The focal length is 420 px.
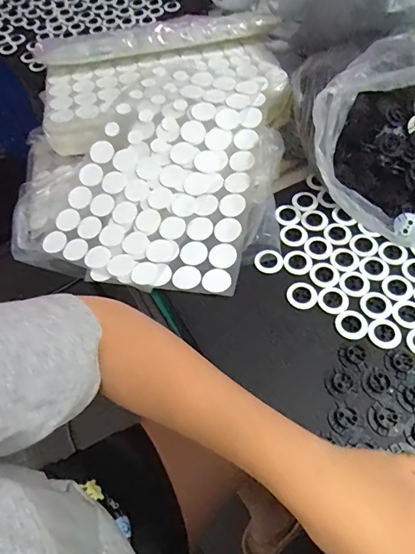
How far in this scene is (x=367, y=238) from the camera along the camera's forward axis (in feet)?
1.405

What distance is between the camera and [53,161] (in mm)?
532

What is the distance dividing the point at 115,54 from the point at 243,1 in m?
0.229

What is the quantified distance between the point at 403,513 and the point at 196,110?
43.1 cm

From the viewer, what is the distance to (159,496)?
1.920 ft

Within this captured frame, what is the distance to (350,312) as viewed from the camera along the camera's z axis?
384 millimetres

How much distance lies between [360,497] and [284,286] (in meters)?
0.195

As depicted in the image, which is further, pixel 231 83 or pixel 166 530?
pixel 166 530

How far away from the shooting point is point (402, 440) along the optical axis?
326mm

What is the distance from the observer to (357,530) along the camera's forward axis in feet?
0.842

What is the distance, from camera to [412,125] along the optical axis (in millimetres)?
449

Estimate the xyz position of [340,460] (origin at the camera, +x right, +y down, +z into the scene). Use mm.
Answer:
(88, 121, 275)

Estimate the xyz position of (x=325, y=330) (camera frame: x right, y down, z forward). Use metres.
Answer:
(0.108, 0.049, 0.379)

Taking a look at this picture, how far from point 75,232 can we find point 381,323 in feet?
1.105

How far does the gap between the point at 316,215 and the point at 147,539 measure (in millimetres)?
477

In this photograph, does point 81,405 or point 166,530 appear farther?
point 166,530

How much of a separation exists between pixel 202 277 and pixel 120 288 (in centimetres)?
9.1

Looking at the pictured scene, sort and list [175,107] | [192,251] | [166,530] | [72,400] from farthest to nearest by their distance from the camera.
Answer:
[166,530] > [175,107] > [192,251] > [72,400]

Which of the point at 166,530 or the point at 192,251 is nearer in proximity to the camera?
the point at 192,251

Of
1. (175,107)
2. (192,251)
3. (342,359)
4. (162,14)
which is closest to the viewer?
(342,359)

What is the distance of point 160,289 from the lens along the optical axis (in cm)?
41.8

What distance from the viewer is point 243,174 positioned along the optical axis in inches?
18.09

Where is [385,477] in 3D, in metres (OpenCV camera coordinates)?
(0.114, 0.129, 0.267)
